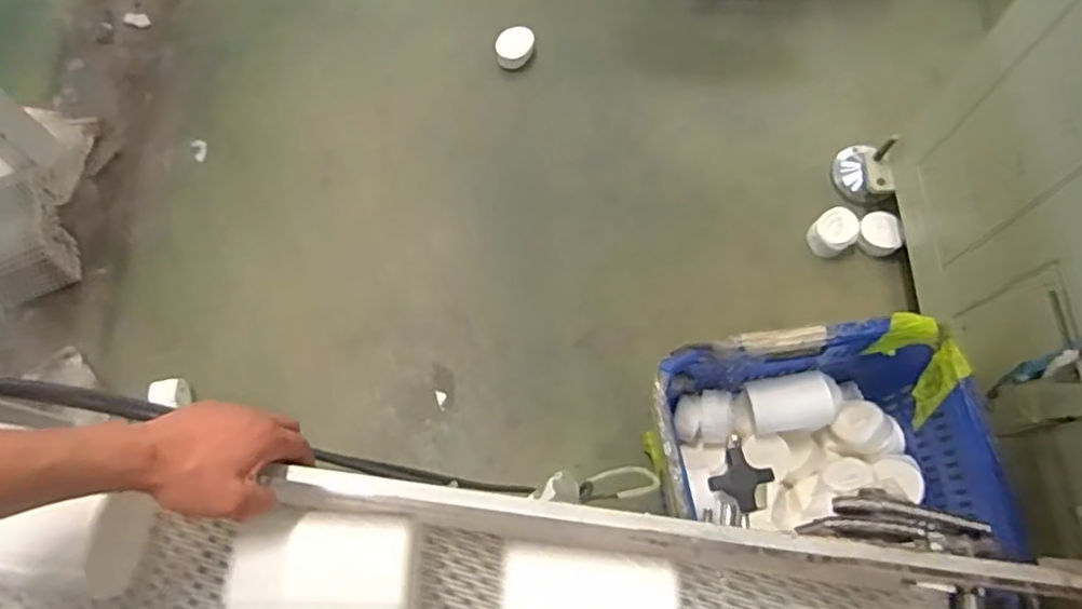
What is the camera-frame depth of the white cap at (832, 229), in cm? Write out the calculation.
Opposite edges: (810, 250), (856, 214)
True span parallel to the image plane ≈ 13.0 cm
Span in the image = sqrt((856 - 810)^2 + (250 - 214)^2) = 58 px
Focal length ≈ 680 px
Depth = focal length * true span / span in the image = 680 * 13.0 / 58 = 152.4 cm
